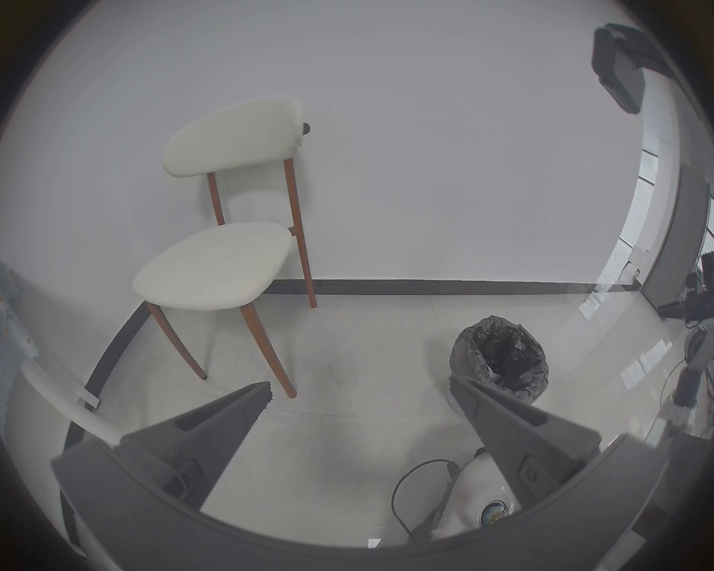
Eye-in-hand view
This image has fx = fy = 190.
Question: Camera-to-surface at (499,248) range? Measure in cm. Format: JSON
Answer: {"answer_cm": 71.2}

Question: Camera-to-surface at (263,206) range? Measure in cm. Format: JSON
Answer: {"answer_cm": 65.1}

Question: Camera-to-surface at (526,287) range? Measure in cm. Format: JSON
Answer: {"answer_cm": 82.5}

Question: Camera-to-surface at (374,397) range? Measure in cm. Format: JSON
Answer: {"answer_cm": 53.5}

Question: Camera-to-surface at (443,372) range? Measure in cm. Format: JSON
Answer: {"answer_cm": 58.5}

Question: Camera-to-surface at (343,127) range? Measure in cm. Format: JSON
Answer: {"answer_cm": 49.3}

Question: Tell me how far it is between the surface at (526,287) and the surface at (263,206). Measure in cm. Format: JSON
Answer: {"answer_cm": 130.3}

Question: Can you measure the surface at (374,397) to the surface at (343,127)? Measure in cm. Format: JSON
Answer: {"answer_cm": 84.0}

